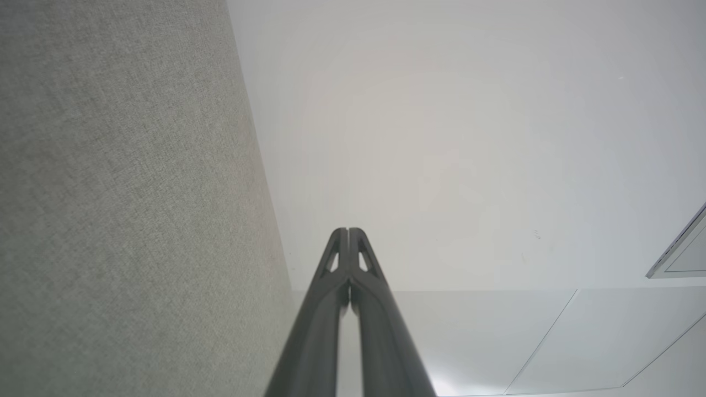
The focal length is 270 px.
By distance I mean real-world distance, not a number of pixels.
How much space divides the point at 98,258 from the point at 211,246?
10.8cm

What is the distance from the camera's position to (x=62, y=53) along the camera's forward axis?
0.121m

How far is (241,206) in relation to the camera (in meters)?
0.314

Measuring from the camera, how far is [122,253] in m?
0.153

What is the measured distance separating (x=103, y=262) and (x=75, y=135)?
68mm

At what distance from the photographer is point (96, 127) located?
13.9 cm

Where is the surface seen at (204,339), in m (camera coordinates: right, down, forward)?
(-0.130, 0.133, 0.233)

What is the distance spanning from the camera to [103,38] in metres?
0.143

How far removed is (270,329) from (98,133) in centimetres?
36.2

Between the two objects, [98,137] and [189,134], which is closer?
[98,137]

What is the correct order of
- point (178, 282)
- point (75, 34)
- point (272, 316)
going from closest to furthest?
1. point (75, 34)
2. point (178, 282)
3. point (272, 316)

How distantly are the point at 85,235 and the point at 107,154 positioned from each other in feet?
0.148

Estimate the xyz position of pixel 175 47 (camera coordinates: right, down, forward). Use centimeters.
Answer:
(-13.7, -10.9, 20.4)

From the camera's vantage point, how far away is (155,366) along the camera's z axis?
17.7 centimetres

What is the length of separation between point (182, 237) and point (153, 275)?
0.035m

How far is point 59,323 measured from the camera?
0.387 feet

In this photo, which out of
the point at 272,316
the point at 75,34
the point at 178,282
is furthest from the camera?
the point at 272,316

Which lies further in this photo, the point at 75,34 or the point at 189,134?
the point at 189,134

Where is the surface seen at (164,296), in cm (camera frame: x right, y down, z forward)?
(-13.2, 7.6, 18.5)

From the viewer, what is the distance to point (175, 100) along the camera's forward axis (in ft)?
0.662

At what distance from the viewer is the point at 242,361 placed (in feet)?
1.014

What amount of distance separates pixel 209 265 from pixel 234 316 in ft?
0.279

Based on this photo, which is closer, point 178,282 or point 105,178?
point 105,178
